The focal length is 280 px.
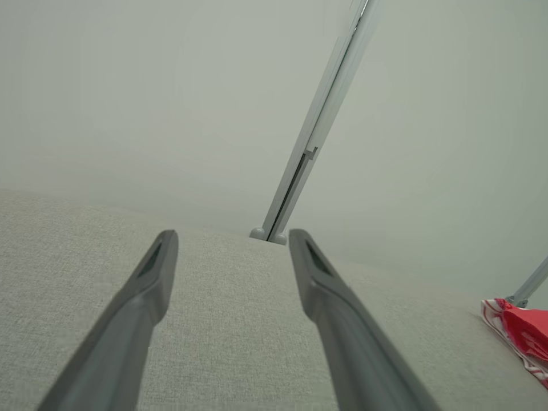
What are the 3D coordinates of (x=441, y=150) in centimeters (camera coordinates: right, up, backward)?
(45.3, 14.7, -82.2)

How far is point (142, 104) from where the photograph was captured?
61.4 cm

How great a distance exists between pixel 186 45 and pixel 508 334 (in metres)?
0.771

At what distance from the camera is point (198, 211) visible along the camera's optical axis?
2.459 feet

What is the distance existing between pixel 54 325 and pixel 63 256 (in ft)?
0.302

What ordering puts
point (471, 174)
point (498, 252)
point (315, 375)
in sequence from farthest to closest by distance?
1. point (498, 252)
2. point (471, 174)
3. point (315, 375)

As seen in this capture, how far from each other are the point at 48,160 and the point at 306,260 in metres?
0.772

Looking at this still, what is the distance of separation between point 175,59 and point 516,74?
33.25 inches

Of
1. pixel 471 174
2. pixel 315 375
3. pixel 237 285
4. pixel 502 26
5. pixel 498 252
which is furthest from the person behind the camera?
pixel 498 252

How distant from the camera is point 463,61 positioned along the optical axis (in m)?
0.730

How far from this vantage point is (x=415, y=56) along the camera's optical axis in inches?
27.65

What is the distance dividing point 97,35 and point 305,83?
1.498 feet

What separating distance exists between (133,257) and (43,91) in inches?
20.88

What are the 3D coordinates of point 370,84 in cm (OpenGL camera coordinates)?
(22.7, 28.6, -70.8)

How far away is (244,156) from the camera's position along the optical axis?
714 millimetres

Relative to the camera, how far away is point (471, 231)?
96.9 centimetres

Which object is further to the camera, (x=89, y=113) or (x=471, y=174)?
(x=471, y=174)

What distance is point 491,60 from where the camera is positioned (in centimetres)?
74.3

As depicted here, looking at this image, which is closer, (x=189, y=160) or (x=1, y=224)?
(x=1, y=224)

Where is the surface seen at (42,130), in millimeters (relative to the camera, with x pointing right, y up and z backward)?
(-531, 176, -585)

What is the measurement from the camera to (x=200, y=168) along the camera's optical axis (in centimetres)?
70.2

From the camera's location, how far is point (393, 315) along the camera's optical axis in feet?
1.248

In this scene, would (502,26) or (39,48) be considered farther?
(502,26)
